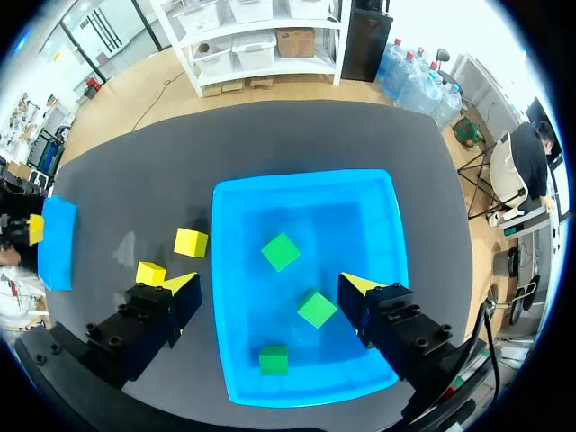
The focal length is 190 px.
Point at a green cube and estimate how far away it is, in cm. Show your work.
Position in the image: (281, 251)
Opposite edges: (269, 261), (292, 242)
Apparent size = sqrt((292 - 269)^2 + (261 - 242)^2) = 30 px
Actual size ≈ 2.9 cm
Distance from the camera = focal length * actual size / apparent size = 190 * 2.9 / 30 = 18.4 cm
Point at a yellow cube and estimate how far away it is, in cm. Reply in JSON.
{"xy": [191, 243], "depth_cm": 20.1}
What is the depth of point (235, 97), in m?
1.23
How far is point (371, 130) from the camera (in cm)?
25.5
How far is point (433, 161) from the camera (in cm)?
23.2
